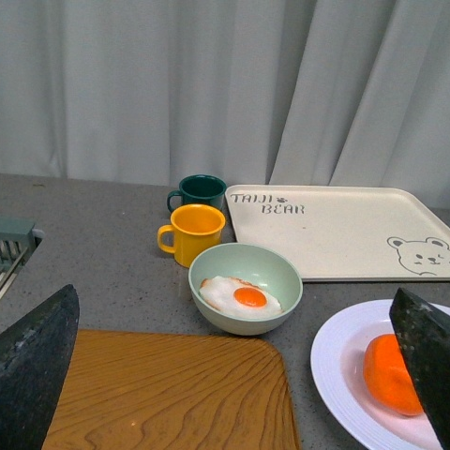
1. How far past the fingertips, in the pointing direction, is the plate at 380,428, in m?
0.121
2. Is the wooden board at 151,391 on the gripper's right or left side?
left
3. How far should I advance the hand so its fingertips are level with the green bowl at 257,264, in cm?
33.5
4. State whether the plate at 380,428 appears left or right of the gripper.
right
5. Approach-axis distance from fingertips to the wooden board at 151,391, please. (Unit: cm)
16.1
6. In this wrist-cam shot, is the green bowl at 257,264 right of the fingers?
Yes.
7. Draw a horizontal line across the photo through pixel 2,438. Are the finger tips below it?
No.
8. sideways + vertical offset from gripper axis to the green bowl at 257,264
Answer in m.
0.071 to the right, 0.225 down
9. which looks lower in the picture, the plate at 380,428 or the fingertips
The plate at 380,428.
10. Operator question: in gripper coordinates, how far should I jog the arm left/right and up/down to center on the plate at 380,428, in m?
0.155 to the right, 0.255 down
